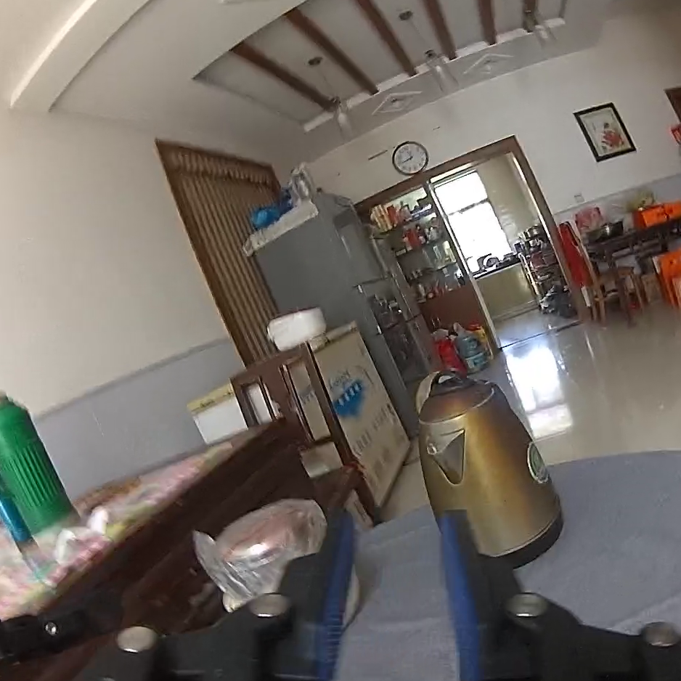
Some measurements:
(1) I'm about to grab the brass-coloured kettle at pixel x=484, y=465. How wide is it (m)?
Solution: 0.133
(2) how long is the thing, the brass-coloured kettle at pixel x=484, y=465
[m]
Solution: 0.241
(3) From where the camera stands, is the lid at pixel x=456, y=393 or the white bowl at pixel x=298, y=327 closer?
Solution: lid
